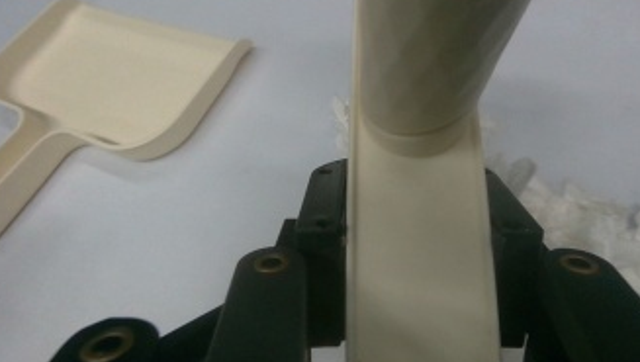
1. which one is more distant the spot at (470, 96) or the spot at (98, 241)
The spot at (98, 241)
2. Check whether the distance from the camera to the spot at (220, 120) is below 60 cm.
Yes
3. Please tell me the depth of the spot at (261, 8) as seen from the camera. [cm]
29.9 cm
4. Compare the depth of the spot at (533, 110) and the spot at (443, 233). Which is farther?
The spot at (533, 110)
5. What depth would a depth sensor at the camera report for the spot at (14, 280)? [cm]
24.1 cm
6. I need the actual distance from the spot at (533, 110) to the spot at (14, 280), not the on-screen one. [cm]
28.8 cm
